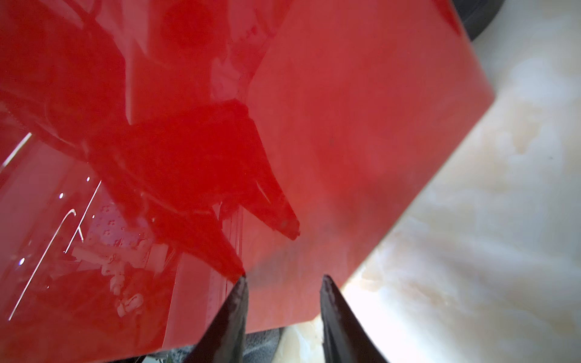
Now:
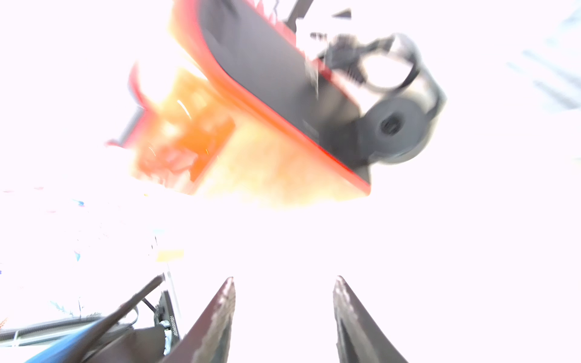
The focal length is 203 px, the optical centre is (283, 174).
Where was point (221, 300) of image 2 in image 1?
on the gripper
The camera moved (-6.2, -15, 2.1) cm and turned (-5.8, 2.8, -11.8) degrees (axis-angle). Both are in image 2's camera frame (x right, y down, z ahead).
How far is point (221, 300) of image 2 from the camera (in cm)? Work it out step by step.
In image 1: it moves with the camera, so can't triangulate
Depth by eye ≈ 7.7 cm
